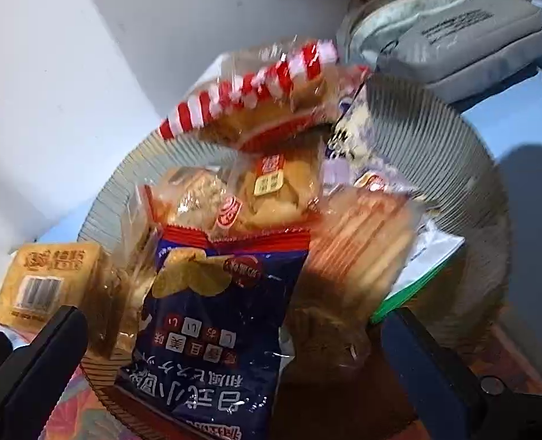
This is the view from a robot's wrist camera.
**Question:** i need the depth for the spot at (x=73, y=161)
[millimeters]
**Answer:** About 349 mm from the camera.

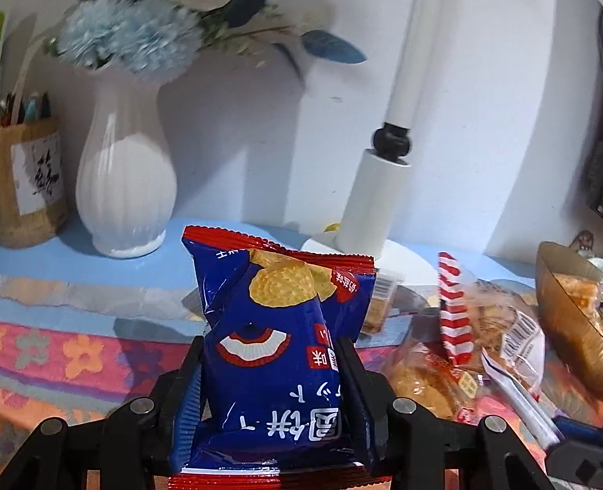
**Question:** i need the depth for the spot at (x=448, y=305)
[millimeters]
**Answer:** About 203 mm from the camera.

